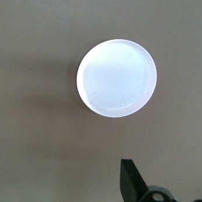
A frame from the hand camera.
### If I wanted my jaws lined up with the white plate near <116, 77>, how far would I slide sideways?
right by 12.2 centimetres

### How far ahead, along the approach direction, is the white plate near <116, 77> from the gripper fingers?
37.7 centimetres

